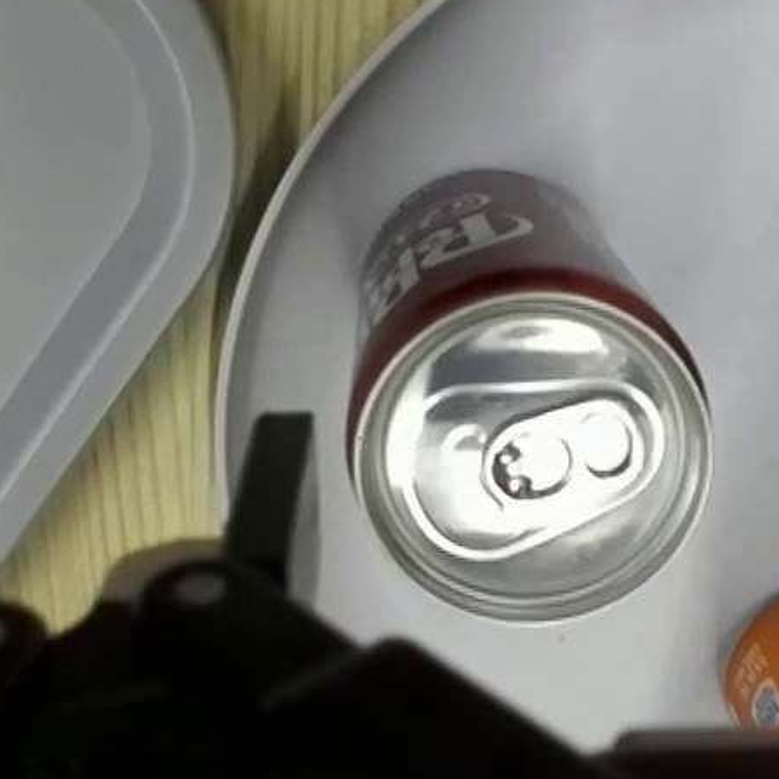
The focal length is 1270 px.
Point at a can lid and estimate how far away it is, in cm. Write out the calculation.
Pixel: (536, 416)
Endpoints: (376, 527), (696, 382)
Span in the image = √((696 - 376)² + (527 - 382)²) = 351 px
Real span ≈ 5.3 cm
Depth = focal length · real span / span in the image = 1270 · 5.3 / 351 = 19.2 cm
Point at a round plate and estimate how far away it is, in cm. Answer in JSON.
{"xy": [682, 59], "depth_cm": 27.8}
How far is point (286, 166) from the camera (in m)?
0.285
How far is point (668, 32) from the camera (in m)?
0.276
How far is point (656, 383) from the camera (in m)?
0.189
